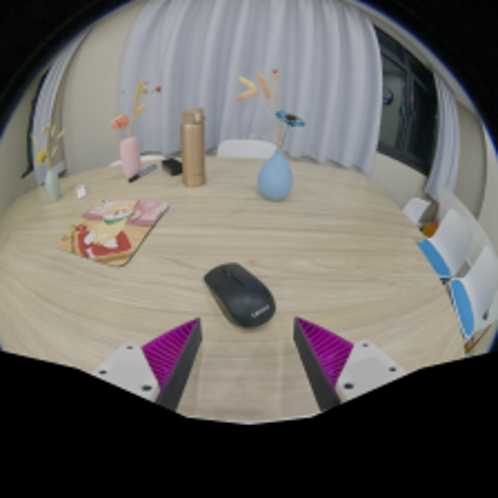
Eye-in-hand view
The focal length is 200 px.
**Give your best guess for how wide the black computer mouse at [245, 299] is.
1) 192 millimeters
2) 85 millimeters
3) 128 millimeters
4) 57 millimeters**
4

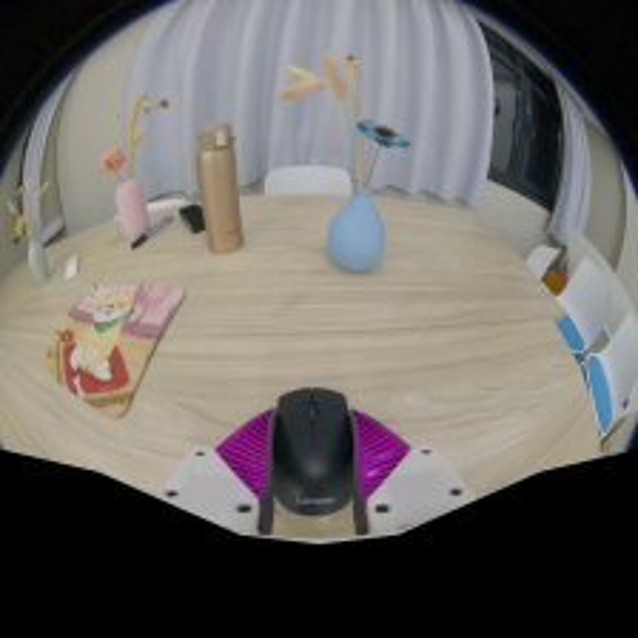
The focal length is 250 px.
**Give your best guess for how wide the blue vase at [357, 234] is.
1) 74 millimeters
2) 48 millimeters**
1

